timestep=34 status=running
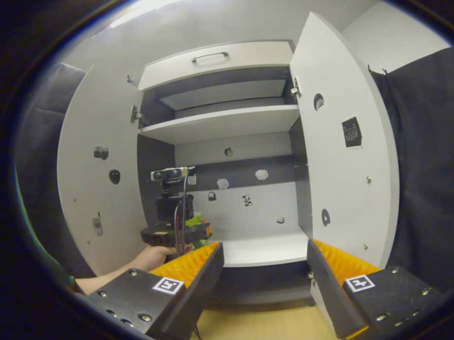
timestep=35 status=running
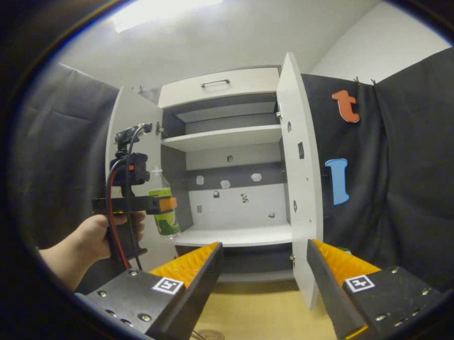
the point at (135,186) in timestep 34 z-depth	16 inches.
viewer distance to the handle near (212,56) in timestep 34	16 inches.
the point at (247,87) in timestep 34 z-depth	21 inches.
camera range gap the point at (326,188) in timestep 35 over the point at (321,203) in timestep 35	22 inches.
